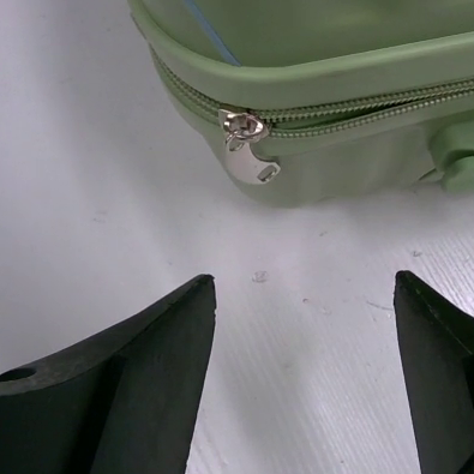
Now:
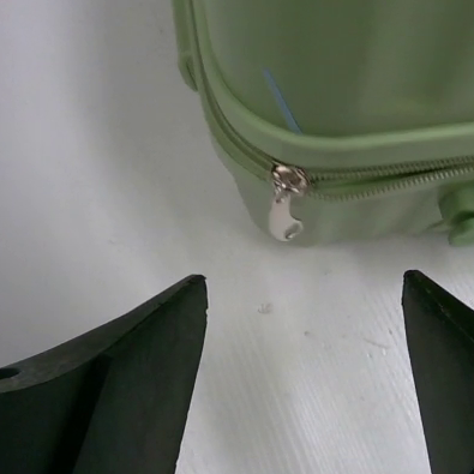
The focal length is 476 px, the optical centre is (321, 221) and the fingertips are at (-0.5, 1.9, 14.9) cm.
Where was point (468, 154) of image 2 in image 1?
[445, 78]
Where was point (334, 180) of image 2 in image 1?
[290, 122]
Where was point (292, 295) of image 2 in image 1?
[286, 261]
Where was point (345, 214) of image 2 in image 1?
[323, 166]
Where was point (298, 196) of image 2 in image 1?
[256, 144]
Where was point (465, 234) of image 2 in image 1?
[458, 176]
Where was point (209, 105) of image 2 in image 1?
[150, 48]
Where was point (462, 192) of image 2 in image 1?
[451, 129]
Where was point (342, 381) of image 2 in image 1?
[346, 347]
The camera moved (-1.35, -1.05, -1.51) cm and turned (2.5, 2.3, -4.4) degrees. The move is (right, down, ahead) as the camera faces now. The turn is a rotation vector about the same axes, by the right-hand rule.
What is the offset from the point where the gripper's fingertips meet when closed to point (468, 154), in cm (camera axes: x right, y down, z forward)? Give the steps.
Match in image 1: (445, 78)
Lens distortion: small
With the camera's turn undone = (445, 78) rotated by (-2.5, -2.3, 4.4) degrees = (433, 111)
Parallax in y = 111 - 154 = -43 px
Pixels from centre = 111 - 221 = -110 px
Depth = (focal length · move down - pixels from centre · move ahead) / parallax = (476 · (-1.05) - (-110) · (-1.51)) / (-43) = (-499.8 - 166.1) / (-43) = -665.9 / (-43) = 15.5 cm
Right of the camera = (x - centre x) · depth / focal length = (468 - 321) · 15.5 / 476 = 4.8 cm
Down from the camera = (y - centre y) · depth / focal length = (154 - 221) · 15.5 / 476 = -2.2 cm
Offset = (right, down, depth) - fingertips = (4.8, -2.2, 15.5) - (-0.5, 1.9, 14.9) = (5.3, -4.1, 0.6) cm
Between the fingers? no
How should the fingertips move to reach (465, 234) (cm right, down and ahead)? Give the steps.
Match in image 1: (458, 176)
Lens distortion: small
With the camera's turn undone = (458, 176) rotated by (-2.5, -2.3, 4.4) degrees = (439, 207)
Parallax in y = 207 - 234 = -27 px
Pixels from centre = 207 - 221 = -14 px
Depth = (focal length · move down - pixels from centre · move ahead) / parallax = (476 · (-1.05) - (-14) · (-1.51)) / (-27) = (-499.8 - 21.14) / (-27) = -520.94 / (-27) = 19.3 cm
Right of the camera = (x - centre x) · depth / focal length = (465 - 321) · 19.3 / 476 = 5.8 cm
Down from the camera = (y - centre y) · depth / focal length = (234 - 221) · 19.3 / 476 = 0.5 cm
Offset = (right, down, depth) - fingertips = (5.8, 0.5, 19.3) - (-0.5, 1.9, 14.9) = (6.3, -1.4, 4.4) cm
Between the fingers? no
